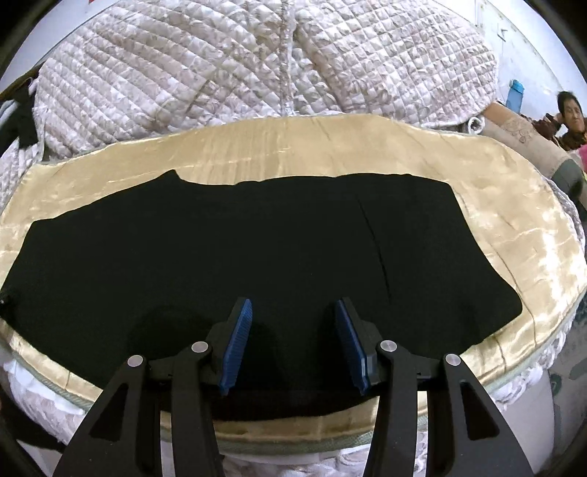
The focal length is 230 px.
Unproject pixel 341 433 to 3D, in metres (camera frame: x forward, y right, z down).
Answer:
(0.086, 0.026, 0.100)

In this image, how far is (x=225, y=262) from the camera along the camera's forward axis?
151mm

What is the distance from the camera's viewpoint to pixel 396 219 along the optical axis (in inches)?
6.40

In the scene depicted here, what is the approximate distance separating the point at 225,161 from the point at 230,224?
143 mm

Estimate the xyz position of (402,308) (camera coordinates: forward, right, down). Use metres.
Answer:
(0.122, 0.067, 0.038)

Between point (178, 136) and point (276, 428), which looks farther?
point (178, 136)

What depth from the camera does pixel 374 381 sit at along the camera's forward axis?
0.062 meters

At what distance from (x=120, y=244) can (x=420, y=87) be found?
2.255 ft

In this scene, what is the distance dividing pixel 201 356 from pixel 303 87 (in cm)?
50.9

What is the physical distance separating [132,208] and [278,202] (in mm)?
158

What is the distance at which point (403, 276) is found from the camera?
5.28 inches

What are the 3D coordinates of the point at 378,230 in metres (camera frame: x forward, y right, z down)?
(0.157, 0.064, -0.011)

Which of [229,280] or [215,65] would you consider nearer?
[229,280]

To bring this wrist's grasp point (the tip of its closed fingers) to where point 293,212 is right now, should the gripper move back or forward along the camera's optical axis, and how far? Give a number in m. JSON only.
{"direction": "forward", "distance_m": 0.047}

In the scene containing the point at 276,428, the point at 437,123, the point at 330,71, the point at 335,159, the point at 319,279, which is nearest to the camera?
the point at 276,428

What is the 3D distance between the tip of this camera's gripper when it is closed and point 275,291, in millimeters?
16

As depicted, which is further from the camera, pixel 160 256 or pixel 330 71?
pixel 330 71

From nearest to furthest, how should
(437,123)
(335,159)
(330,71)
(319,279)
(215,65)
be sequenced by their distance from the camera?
(319,279), (335,159), (215,65), (330,71), (437,123)

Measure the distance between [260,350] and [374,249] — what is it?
99 mm

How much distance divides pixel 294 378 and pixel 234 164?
24.9cm

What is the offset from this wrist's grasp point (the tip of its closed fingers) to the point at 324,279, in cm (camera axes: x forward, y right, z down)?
(0.9, 1.9, -1.6)

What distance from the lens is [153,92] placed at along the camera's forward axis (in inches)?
13.53

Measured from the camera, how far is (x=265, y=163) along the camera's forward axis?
0.259 m

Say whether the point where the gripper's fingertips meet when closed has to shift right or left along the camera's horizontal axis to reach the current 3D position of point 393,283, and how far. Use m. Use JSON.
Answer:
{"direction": "right", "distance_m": 0.064}

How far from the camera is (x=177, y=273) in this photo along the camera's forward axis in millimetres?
146

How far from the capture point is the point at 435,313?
0.116 m

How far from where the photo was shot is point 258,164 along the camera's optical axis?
261mm
